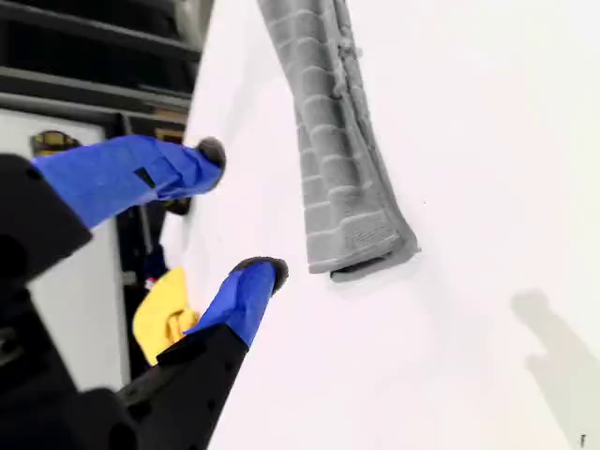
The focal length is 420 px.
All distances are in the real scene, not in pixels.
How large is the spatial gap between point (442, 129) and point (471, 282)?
0.098 m

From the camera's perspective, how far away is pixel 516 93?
9.00 inches

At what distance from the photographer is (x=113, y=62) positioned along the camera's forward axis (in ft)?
7.096

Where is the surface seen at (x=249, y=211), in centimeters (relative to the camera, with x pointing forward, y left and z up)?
(57.0, 7.3, 1.7)

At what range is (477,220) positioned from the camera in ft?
0.825

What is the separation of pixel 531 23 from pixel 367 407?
289mm

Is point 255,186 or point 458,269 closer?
point 458,269

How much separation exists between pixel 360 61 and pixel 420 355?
233 millimetres

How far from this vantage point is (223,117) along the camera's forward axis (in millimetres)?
659

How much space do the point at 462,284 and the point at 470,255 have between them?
0.019 metres

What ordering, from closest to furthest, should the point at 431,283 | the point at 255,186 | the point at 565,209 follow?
the point at 565,209 < the point at 431,283 < the point at 255,186

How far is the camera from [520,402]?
8.95 inches

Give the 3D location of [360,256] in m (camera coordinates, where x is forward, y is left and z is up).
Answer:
(0.334, -0.044, -0.025)

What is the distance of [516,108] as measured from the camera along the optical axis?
0.750ft

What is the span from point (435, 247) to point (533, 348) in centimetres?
8.4

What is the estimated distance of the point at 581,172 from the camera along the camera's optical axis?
0.200m

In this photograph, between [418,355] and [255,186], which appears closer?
[418,355]

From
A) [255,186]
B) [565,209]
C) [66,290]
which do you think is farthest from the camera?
[66,290]

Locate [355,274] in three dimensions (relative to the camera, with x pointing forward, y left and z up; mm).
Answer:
(356, -43, -42)

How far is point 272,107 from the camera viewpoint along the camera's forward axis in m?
0.499

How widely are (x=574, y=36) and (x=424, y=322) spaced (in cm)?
18.6

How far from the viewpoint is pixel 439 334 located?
0.278m

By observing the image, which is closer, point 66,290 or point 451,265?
point 451,265
